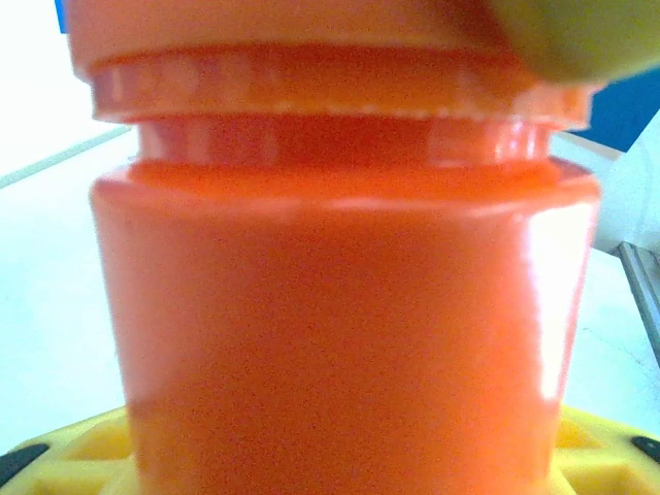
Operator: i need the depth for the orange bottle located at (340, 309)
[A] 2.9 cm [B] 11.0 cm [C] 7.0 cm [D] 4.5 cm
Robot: [D]
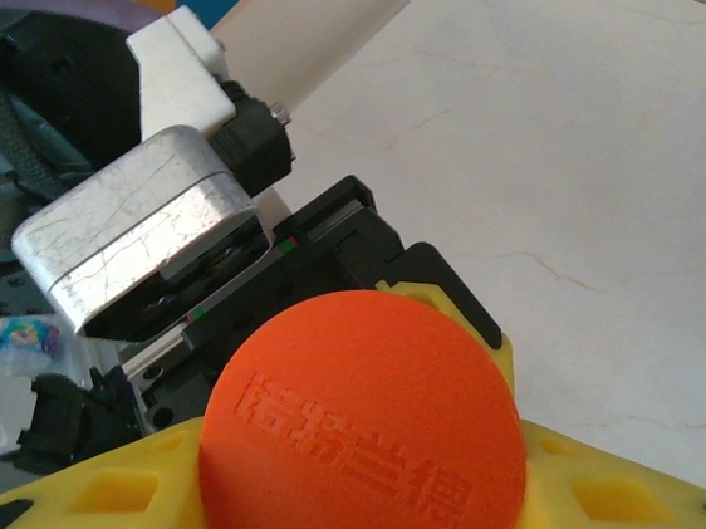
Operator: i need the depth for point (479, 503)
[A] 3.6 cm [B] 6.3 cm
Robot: [B]
